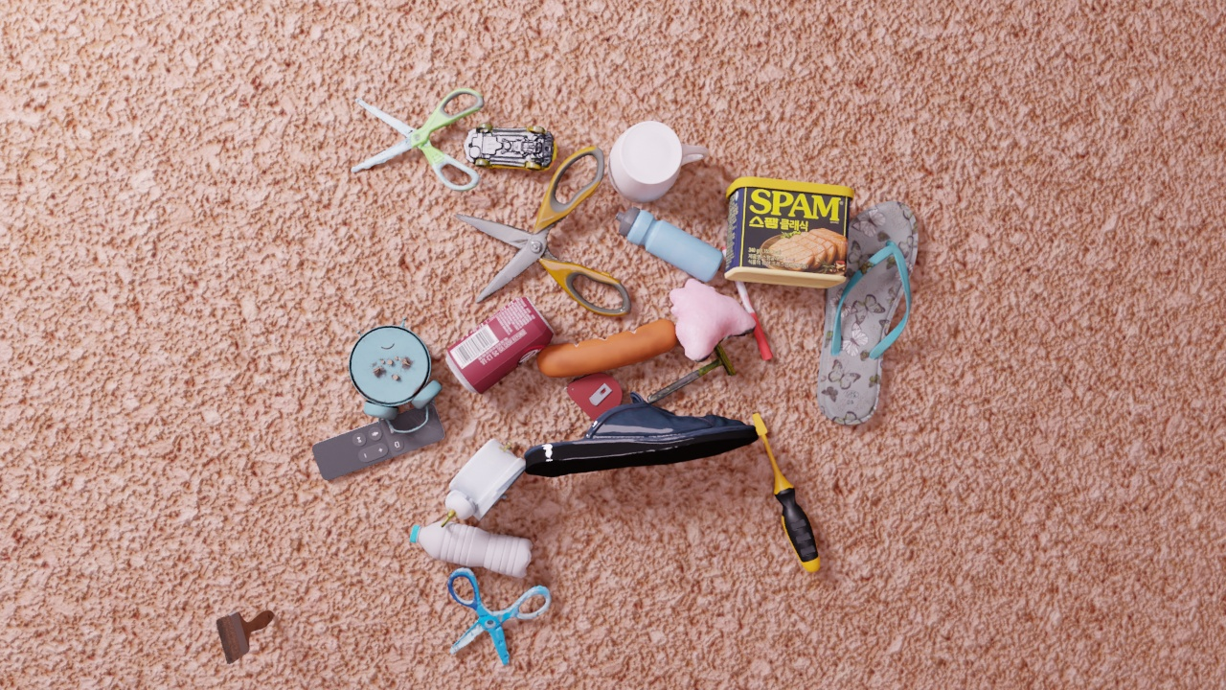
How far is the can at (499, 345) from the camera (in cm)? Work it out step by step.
Opposite edges: (456, 377), (543, 316)
Real size across the line of sight ~ 11.9 cm
Size in pixels = sqrt((543 - 456)**2 + (377 - 316)**2) = 106 px
Focal length ~ 880 px
Distance = focal length * real size / size in pixels = 880 * 11.9 / 106 = 98.8 cm
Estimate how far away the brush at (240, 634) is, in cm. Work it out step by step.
Opposite edges: (217, 620), (271, 620)
Real size across the line of sight ~ 5.8 cm
Size in pixels = 271 - 217 = 54 px
Distance = focal length * real size / size in pixels = 880 * 5.8 / 54 = 94.5 cm
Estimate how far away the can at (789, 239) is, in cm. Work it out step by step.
Opposite edges: (726, 233), (848, 232)
Real size across the line of sight ~ 13.8 cm
Size in pixels = sqrt((848 - 726)**2 + (233 - 232)**2) = 122 px
Distance = focal length * real size / size in pixels = 880 * 13.8 / 122 = 99.5 cm
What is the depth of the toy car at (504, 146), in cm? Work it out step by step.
Opposite edges: (464, 144), (557, 149)
Real size across the line of sight ~ 10.6 cm
Size in pixels = sqrt((557 - 464)**2 + (149 - 144)**2) = 93 px
Distance = focal length * real size / size in pixels = 880 * 10.6 / 93 = 100.3 cm
